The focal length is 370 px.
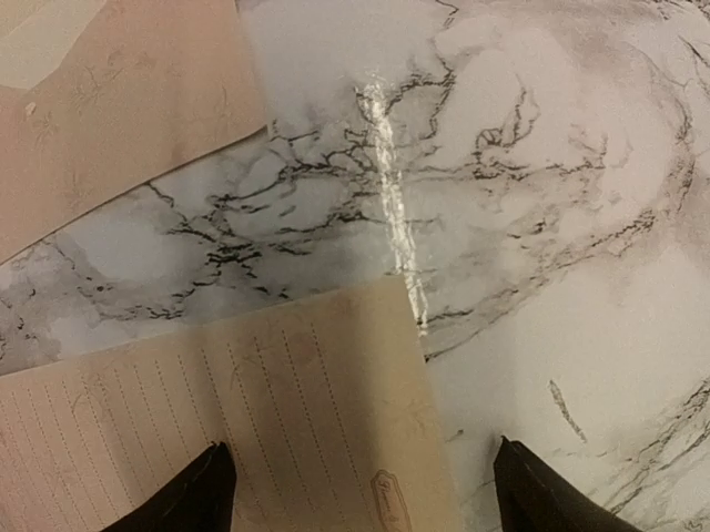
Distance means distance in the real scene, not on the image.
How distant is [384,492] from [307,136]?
0.104 metres

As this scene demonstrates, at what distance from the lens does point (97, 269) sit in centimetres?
9.6

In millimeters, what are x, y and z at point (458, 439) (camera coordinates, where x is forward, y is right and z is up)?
(98, 28, -47)

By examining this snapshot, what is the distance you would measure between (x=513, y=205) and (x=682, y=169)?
7.9cm

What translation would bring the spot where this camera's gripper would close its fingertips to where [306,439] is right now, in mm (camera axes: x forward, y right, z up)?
(4, -16, 7)

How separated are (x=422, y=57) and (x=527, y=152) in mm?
42

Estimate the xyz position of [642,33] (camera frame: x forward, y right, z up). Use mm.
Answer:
(101, 114, 97)

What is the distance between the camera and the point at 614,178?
99 mm

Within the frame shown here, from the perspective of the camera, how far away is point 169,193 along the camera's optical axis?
0.097 m

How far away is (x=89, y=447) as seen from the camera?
95mm

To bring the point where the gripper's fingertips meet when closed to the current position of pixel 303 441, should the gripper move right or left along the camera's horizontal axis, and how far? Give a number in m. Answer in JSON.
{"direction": "left", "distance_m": 0.017}

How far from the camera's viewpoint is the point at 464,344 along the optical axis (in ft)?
0.321

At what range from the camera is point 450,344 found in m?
0.098

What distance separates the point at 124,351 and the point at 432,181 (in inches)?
4.04

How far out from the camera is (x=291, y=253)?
0.097m

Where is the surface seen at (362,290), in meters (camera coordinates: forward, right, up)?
(0.097, 0.000, -0.004)

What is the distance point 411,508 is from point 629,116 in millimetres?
148

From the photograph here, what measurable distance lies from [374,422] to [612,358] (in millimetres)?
78

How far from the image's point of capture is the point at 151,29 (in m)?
0.097

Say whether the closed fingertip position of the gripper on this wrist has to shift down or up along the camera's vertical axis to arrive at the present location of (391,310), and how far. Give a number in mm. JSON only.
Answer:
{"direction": "up", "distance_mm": 43}

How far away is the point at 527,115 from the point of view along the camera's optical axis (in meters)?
0.099

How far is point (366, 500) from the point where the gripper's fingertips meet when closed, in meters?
0.014
